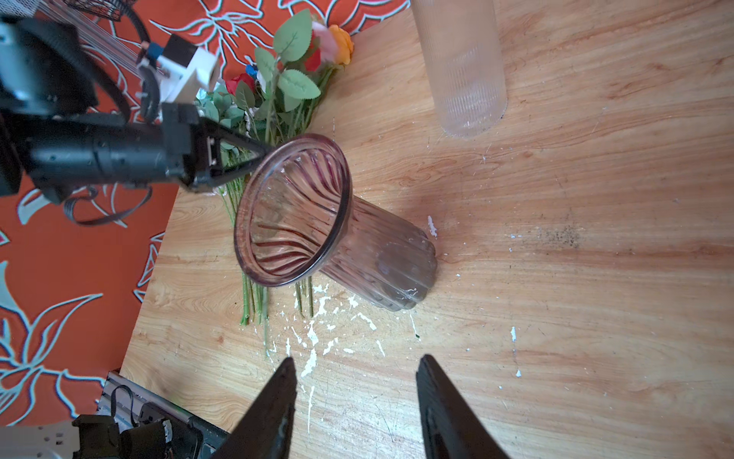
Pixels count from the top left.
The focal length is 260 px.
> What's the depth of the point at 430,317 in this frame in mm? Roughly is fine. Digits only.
304
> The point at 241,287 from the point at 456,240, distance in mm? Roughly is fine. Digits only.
390
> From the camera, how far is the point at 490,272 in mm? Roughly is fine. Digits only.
287
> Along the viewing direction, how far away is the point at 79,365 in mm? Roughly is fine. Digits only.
590
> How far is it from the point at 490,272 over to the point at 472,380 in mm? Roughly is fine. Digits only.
107
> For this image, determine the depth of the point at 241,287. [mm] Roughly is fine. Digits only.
483
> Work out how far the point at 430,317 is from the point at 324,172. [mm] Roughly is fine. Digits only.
213
